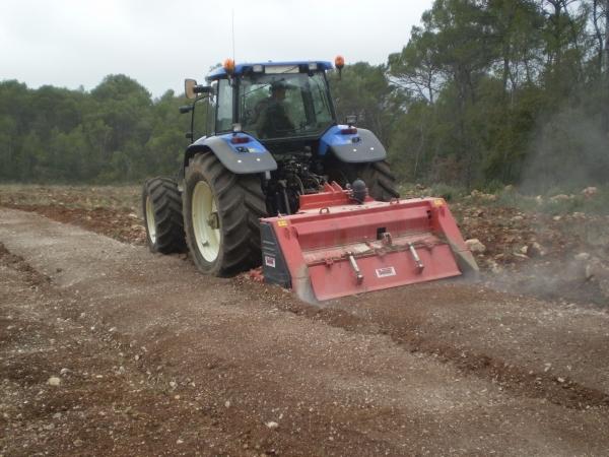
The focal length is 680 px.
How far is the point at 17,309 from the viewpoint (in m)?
5.64

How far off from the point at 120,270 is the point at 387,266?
9.84ft

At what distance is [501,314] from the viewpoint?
438 cm

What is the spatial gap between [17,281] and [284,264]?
3147mm

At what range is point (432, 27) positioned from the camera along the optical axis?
27.6m

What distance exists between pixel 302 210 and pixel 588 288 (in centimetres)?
244

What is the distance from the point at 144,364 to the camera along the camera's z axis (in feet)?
13.5

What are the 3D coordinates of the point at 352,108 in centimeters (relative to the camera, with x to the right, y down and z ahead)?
(198, -494, 2791)

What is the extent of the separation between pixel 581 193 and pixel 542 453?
10.7 m

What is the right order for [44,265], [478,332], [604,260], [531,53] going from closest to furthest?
[478,332]
[604,260]
[44,265]
[531,53]

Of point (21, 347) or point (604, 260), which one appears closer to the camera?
point (21, 347)

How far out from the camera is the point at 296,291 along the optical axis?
5160 mm

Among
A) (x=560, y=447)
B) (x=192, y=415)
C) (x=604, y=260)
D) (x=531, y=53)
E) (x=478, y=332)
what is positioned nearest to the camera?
(x=560, y=447)

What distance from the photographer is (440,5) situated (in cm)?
2688

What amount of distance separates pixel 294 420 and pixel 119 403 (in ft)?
3.12

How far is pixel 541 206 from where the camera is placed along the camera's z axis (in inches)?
428

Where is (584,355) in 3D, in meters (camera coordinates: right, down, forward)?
(1.47, 0.67, 3.56)

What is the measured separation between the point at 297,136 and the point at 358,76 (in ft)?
89.0

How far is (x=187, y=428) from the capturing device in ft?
10.2

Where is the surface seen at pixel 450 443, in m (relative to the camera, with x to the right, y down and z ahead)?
(0.61, 0.90, 2.83)

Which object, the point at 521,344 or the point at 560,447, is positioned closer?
the point at 560,447

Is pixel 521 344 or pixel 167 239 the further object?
pixel 167 239

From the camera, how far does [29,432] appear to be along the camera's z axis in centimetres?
316
